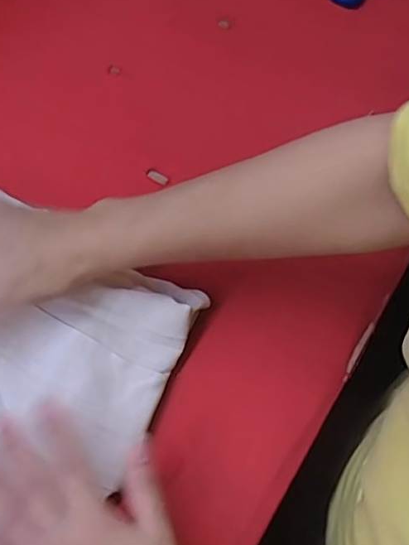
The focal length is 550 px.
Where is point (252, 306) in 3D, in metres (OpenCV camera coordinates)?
(0.037, 0.027, 0.432)

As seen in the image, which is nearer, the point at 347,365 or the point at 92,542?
the point at 92,542

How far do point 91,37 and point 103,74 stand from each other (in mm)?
39

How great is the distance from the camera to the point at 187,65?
53.6cm

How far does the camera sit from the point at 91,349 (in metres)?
0.385

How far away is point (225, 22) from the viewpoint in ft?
1.782

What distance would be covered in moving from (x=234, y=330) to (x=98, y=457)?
137 mm

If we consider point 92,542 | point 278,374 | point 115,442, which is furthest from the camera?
point 278,374

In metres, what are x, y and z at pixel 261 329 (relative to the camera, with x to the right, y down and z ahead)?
(0.044, 0.044, 0.432)

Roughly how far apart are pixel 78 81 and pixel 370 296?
1.072 feet

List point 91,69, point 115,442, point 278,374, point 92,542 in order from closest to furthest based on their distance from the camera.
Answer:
point 92,542, point 115,442, point 278,374, point 91,69

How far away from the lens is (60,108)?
19.70 inches

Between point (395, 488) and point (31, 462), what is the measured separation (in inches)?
8.16

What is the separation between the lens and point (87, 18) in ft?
1.699

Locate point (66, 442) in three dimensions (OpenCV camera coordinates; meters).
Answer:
(-0.083, 0.102, 0.333)

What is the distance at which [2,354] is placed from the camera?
0.378 metres

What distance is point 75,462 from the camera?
0.328m

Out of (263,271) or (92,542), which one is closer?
(92,542)

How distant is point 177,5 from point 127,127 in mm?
136

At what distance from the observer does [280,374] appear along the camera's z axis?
0.428m

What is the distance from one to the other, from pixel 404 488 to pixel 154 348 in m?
0.196

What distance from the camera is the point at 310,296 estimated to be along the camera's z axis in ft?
1.418

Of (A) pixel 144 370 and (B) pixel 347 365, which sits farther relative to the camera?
(B) pixel 347 365
